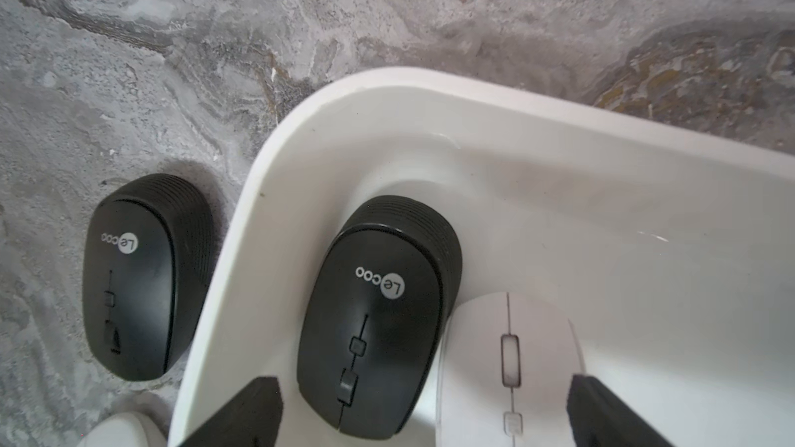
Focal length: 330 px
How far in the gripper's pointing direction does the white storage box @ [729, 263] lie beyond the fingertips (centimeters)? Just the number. 5.3
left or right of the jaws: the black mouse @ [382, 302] left
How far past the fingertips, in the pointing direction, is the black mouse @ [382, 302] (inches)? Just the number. 1.4
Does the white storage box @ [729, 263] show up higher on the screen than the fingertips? yes
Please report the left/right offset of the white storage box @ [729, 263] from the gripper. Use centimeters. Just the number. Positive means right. 12.7
